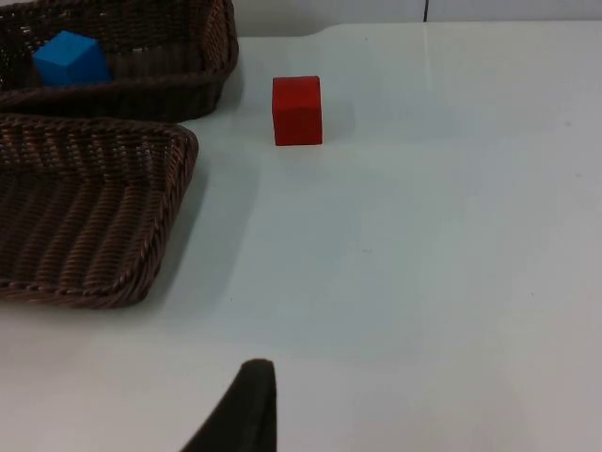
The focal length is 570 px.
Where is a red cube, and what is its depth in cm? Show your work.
Position in the image: (298, 110)
Opposite edges: (297, 76), (297, 145)
Apparent size = 145 − 76 = 69 px
Actual size ≈ 6.8 cm
Depth = focal length × actual size ÷ apparent size = 570 × 6.8 ÷ 69 = 56.2 cm
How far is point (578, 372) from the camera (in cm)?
41.6
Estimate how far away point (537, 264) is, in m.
0.48
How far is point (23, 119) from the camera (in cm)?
54.1
